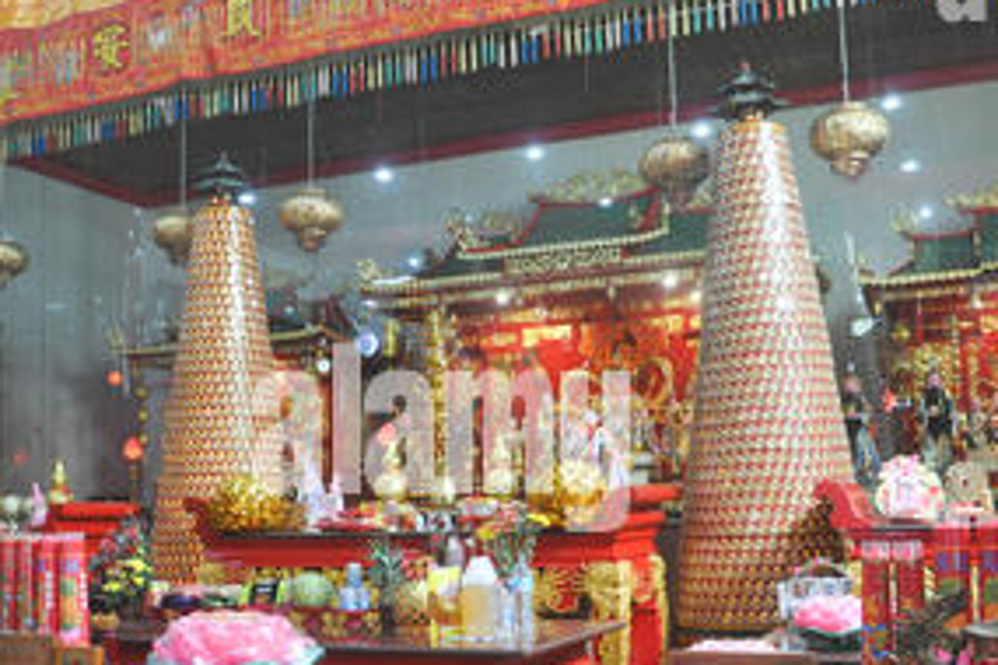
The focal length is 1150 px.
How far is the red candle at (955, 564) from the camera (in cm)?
193.6
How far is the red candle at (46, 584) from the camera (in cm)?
230.5
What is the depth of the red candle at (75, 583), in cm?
232.6
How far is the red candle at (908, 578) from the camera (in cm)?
170.9
